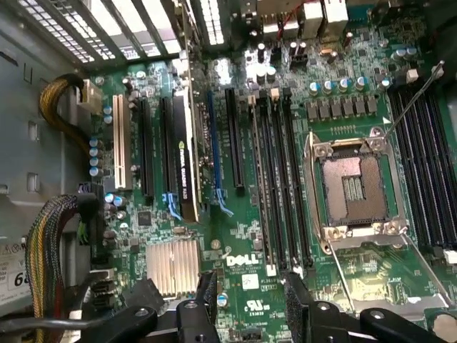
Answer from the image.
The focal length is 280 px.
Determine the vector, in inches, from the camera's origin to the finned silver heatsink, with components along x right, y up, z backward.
[-1.8, -2.8, -9.2]
